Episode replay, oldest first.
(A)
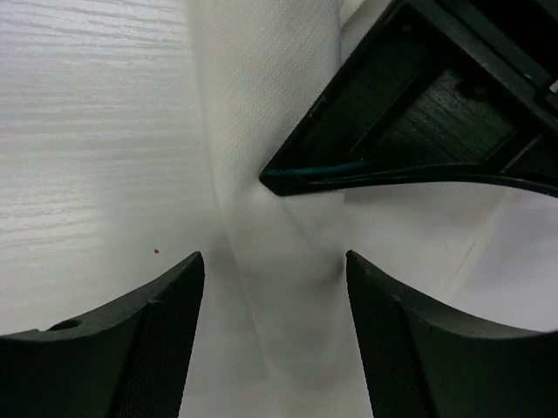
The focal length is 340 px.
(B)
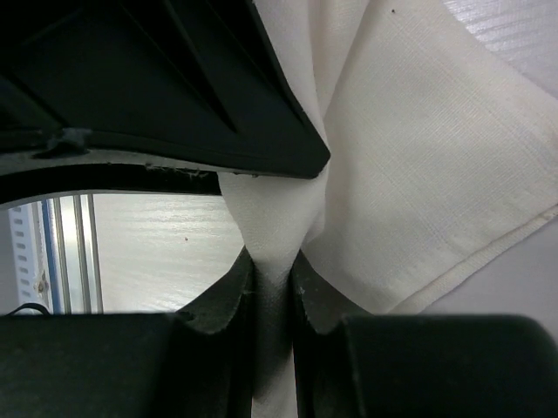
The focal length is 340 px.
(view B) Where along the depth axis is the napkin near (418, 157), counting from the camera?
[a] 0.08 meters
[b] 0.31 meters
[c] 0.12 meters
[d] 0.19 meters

[c]

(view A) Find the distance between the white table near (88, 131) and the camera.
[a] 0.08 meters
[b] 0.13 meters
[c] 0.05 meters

[b]

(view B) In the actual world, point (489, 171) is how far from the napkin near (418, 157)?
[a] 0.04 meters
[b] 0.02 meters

[b]

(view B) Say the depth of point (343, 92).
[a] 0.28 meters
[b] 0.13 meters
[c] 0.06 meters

[b]

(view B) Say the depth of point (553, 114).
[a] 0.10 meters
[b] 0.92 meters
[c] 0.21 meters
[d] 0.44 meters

[a]

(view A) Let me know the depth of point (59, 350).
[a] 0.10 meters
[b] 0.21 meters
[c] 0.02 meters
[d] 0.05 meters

[d]

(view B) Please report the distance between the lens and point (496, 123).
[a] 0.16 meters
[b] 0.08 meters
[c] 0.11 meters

[c]

